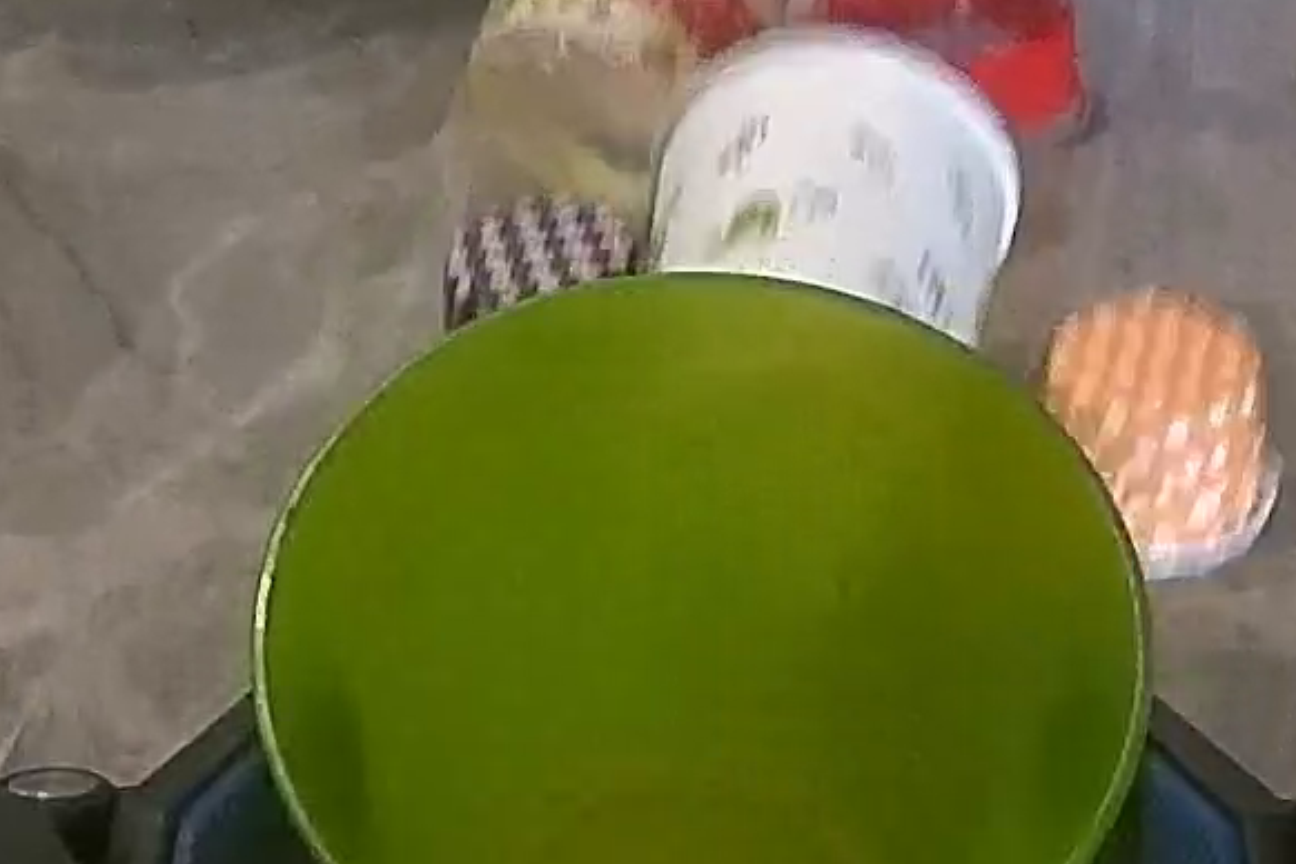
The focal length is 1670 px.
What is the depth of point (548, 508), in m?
0.15
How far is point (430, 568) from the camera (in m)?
0.14
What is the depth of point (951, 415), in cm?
14.5
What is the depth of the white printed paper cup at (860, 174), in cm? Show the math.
Actual size ≈ 6.6 cm
Opposite edges: (672, 129), (1016, 211)
Size in pixels = √((1016 - 672)² + (211 - 129)²) = 354 px
Depth = focal length × actual size / size in pixels = 1670 × 6.6 / 354 = 31.1 cm
